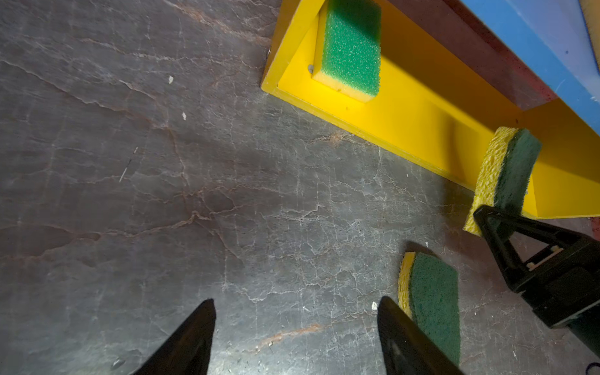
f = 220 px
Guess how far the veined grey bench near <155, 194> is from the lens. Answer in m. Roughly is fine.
0.15 m.
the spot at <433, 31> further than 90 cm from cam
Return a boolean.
False
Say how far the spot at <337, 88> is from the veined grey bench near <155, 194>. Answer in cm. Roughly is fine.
18 cm.
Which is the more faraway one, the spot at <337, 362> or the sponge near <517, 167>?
The sponge near <517, 167>.
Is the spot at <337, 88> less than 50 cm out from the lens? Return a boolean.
True
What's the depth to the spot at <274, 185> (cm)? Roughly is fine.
19 cm.
